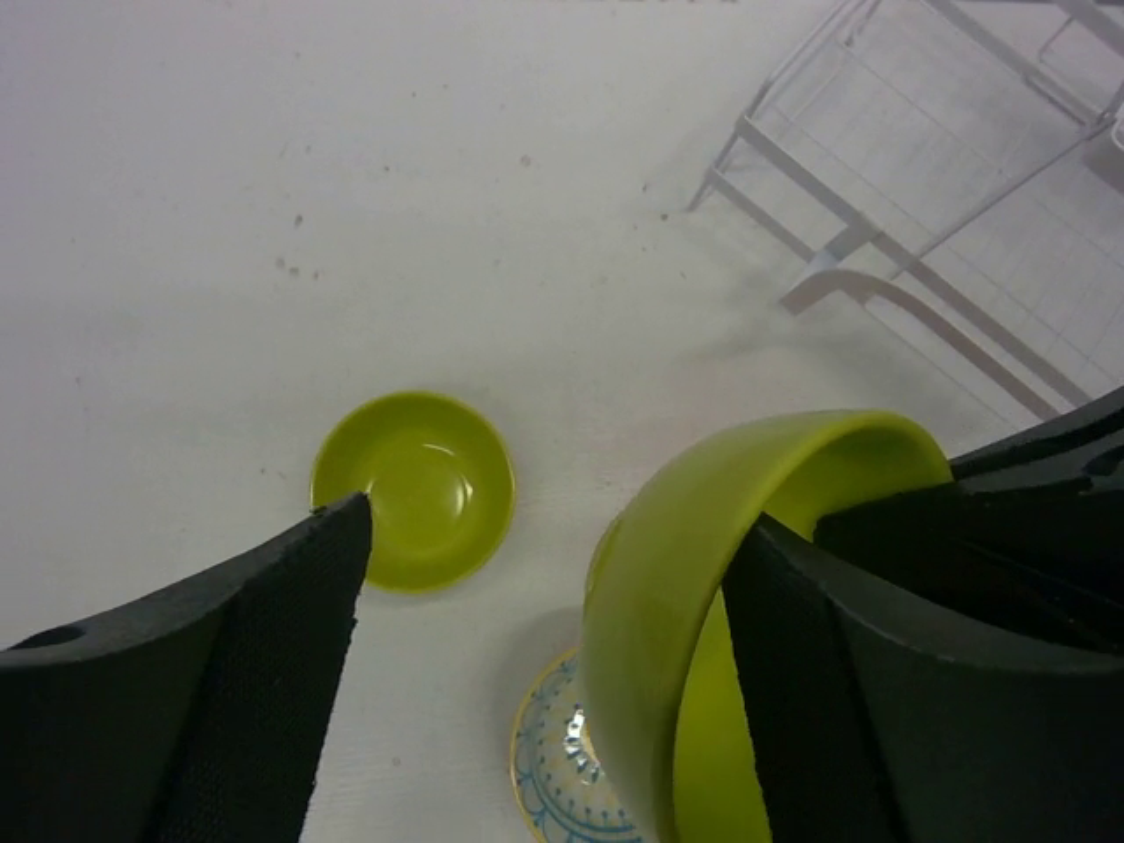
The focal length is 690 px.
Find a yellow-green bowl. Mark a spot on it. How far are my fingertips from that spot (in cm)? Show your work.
Where the fingertips would meet: pixel (535, 540), depth ~ 14.8 cm
Yellow-green bowl: pixel (431, 464), depth ~ 42.4 cm
Forward = object depth - fingertip depth = 42.4 - 14.8 = 27.6 cm
Right of the fingertips ~ -8.0 cm
Down from the fingertips ~ -0.1 cm
Distance = sqrt(forward**2 + right**2 + down**2) = sqrt(27.6**2 + (-8.0)**2 + (-0.1)**2) = 28.7 cm
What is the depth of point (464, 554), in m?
0.401
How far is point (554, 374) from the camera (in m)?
0.461
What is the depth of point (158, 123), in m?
0.458
